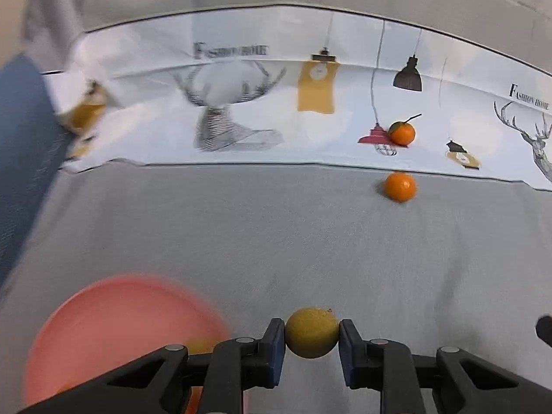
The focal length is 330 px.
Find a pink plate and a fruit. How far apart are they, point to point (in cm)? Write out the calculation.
Pink plate: pixel (115, 321), depth ≈ 24.3 cm
Fruit: pixel (311, 327), depth ≈ 13.4 cm
Gap across the image ≈ 17.7 cm
Depth gap = 24.3 - 13.4 = 10.9 cm
Distance = √(gap across the image² + depth gap²) = √(17.7² + 10.9²) = 20.8 cm
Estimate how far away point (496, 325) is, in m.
0.300
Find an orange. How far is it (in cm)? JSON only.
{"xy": [400, 185], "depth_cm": 37.8}
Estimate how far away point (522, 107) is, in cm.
54.4
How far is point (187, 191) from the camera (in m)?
0.361
